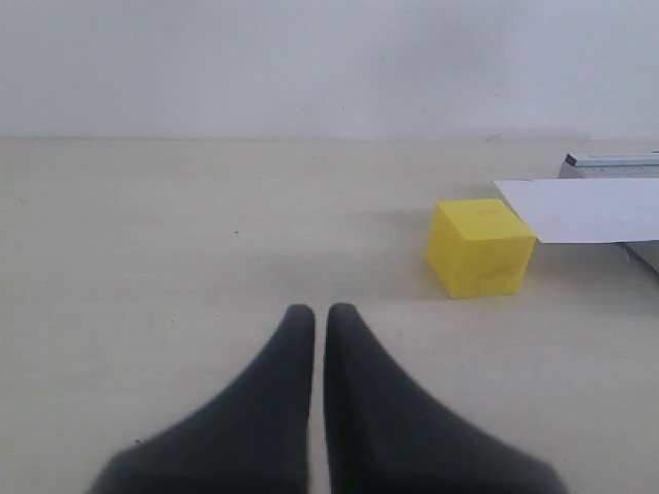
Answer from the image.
The distance of the surface at (145, 325) from the surface at (255, 44) is about 0.37 metres.
Looking at the surface at (380, 187) and the surface at (592, 374), what sits nearer the lens is the surface at (592, 374).
Relative to the camera, the surface at (292, 435) sits at a depth of 0.06 metres.
When the surface at (255, 44) and the surface at (560, 381) are compared by distance to the camera, the closer is the surface at (560, 381).
Straight-line distance, the surface at (380, 187) to the surface at (114, 398): 0.35 metres.
